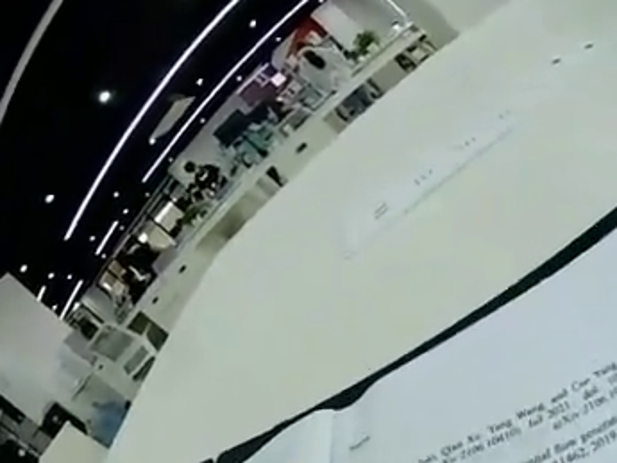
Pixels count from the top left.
nearer item, the surface at (473,93) vs the surface at (383,435) - The surface at (383,435).
the surface at (233,61) camera range - 605.6 centimeters.
Distance (the surface at (229,2), the surface at (521,233)) - 530.0 centimeters.
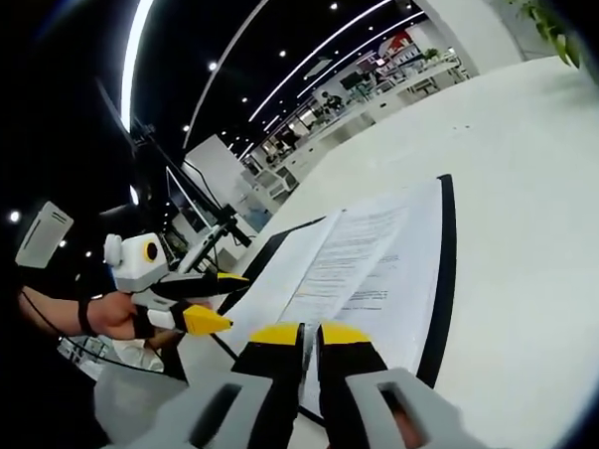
nearer item, the surface at (471,137) vs the surface at (274,116) - The surface at (471,137).
the surface at (148,104) camera range - 219.7 centimeters.
Distance (the surface at (471,137), the surface at (148,104)) - 368.2 centimeters.
